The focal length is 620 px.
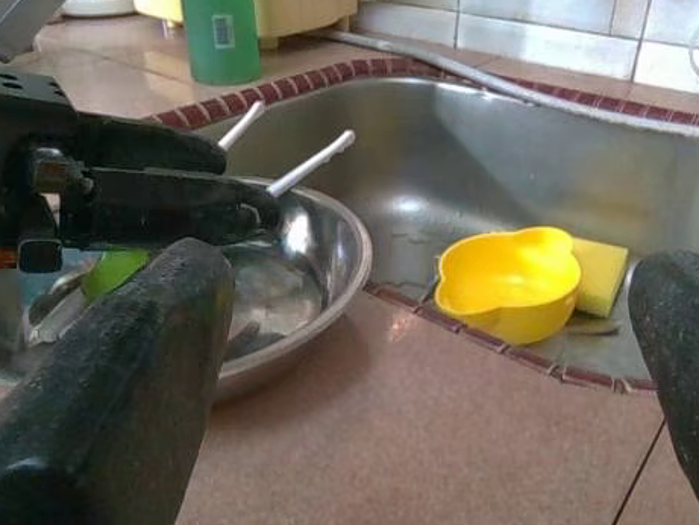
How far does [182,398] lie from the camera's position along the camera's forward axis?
0.079m

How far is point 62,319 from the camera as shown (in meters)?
0.234

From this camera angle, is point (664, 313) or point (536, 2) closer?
point (664, 313)

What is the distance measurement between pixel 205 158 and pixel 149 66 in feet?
1.245

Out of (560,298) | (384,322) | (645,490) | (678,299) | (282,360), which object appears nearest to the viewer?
(678,299)

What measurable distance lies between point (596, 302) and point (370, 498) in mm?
370

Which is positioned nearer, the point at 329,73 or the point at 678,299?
the point at 678,299

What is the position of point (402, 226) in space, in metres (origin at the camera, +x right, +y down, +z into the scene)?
(0.054, -0.037, 0.615)

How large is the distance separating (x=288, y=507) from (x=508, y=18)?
0.552m

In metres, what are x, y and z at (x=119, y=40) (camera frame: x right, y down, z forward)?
(-0.254, -0.246, 0.677)

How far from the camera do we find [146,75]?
0.556 meters

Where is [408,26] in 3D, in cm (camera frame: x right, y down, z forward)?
(6.7, -26.6, 67.1)

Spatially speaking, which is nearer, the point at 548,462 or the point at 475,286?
the point at 548,462

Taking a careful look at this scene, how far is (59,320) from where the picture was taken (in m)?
0.233

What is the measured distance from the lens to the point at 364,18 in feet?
2.304

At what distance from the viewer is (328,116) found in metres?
0.574

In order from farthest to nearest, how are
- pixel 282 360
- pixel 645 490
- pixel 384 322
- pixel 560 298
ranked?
pixel 560 298 > pixel 384 322 > pixel 282 360 > pixel 645 490

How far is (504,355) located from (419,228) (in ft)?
1.283

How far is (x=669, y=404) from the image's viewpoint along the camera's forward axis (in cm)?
8.5

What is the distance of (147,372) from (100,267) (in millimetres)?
188

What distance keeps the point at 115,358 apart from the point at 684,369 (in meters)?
0.071

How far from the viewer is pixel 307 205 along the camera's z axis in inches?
10.85

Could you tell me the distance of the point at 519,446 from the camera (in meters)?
0.191
